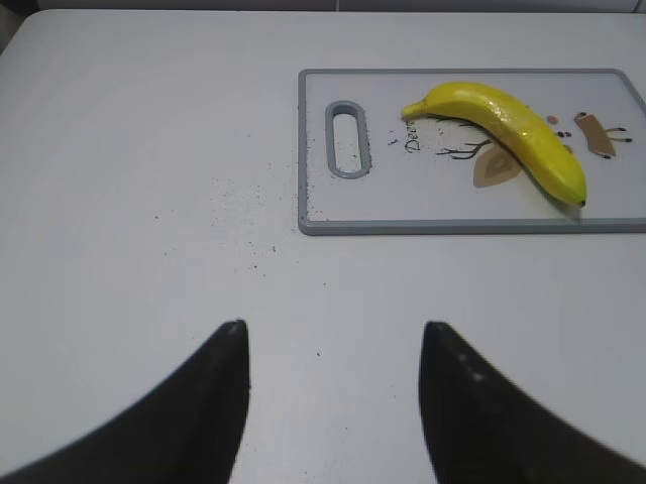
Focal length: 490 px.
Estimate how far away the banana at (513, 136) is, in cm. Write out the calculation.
Real size: about 16.4 cm
Edges: (430, 92), (583, 173)
Size in pixels = sqrt((583 - 430)^2 + (173 - 92)^2) = 173 px
Distance from the camera = focal length * real size / size in pixels = 490 * 16.4 / 173 = 46.5 cm
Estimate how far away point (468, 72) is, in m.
0.559
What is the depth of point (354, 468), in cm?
30.5
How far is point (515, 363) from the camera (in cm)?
34.6
